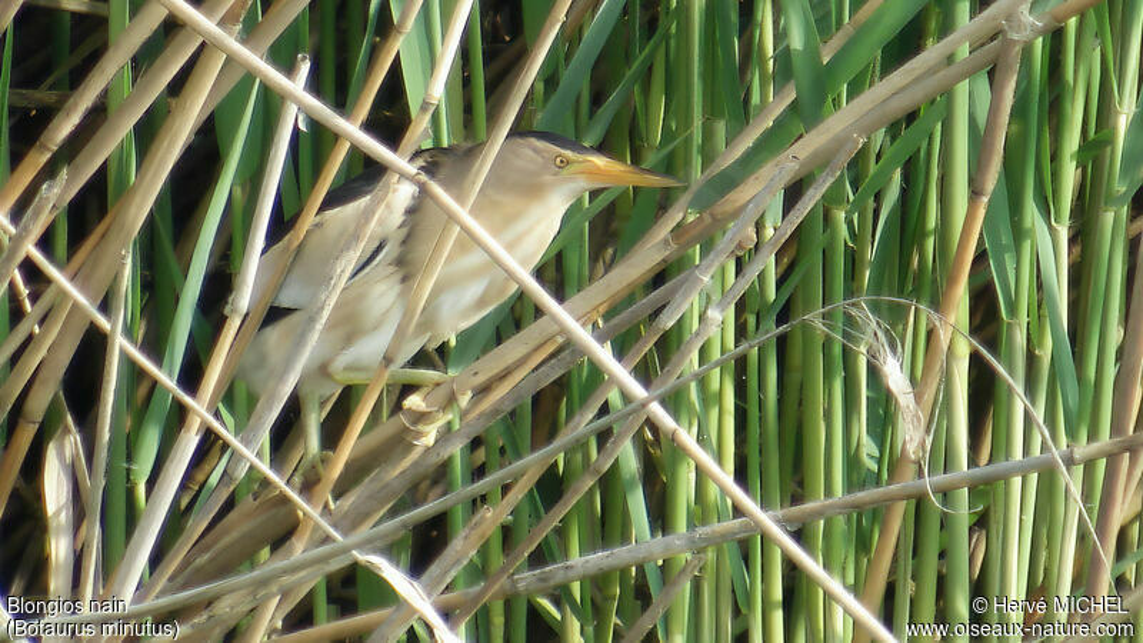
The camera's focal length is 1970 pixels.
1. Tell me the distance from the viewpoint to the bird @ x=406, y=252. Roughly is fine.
It's roughly 73 centimetres from the lens.
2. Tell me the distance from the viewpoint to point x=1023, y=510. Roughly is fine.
It's roughly 68 centimetres from the lens.
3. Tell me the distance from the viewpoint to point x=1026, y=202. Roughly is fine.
It's roughly 65 centimetres from the lens.
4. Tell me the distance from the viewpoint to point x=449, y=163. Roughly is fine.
It's roughly 72 centimetres from the lens.
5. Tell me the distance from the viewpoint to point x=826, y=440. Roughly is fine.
It's roughly 67 centimetres from the lens.
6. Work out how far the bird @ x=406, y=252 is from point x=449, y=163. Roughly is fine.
Close to 4 centimetres.
